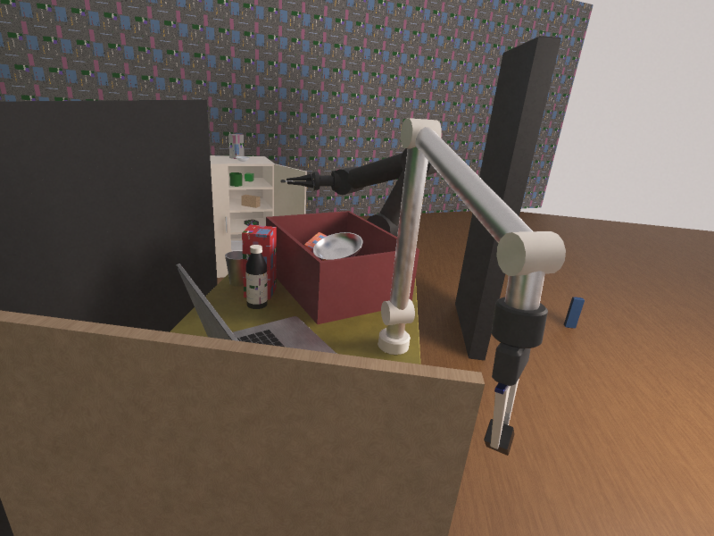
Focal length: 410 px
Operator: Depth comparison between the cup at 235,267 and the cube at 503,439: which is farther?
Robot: The cup
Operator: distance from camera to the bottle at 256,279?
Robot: 106.8cm
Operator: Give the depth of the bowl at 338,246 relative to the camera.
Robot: 121.5cm
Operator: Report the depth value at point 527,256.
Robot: 49.8cm
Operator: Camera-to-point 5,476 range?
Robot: 55.9cm
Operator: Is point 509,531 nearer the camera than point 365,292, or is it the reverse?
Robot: Point 365,292
